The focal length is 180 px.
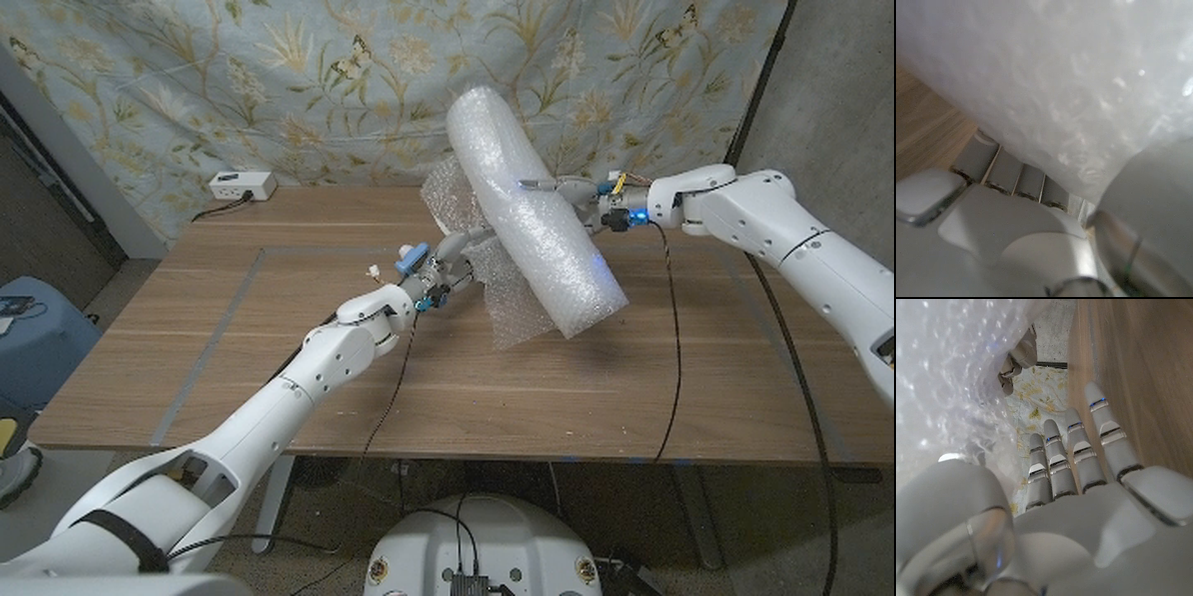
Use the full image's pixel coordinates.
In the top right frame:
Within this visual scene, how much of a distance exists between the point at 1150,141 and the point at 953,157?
0.27 m

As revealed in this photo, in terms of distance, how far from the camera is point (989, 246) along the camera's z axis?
56 mm

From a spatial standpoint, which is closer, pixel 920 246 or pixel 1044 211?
pixel 920 246

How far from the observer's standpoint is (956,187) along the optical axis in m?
0.07

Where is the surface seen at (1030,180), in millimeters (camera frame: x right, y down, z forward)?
(-8, 16, 99)

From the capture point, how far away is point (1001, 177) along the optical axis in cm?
9.4

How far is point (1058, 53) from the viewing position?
0.199 feet

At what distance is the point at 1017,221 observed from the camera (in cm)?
6.6

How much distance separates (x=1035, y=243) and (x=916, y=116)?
222 millimetres

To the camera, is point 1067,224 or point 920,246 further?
point 1067,224

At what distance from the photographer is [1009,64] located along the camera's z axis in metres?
0.06

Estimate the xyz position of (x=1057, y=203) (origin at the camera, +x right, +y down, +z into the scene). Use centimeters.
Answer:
(0.7, 2.7, 9.7)

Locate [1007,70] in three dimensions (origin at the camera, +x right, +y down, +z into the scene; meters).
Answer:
(-0.013, -0.025, 0.065)

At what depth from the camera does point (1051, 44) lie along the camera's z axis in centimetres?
5.9

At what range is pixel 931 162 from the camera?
242mm

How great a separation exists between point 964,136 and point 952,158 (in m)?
0.04

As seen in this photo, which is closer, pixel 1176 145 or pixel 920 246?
pixel 920 246

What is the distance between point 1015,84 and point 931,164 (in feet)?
0.76

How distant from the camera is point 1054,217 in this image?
0.241 feet

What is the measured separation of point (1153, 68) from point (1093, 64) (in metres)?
0.02

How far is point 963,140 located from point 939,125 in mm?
47
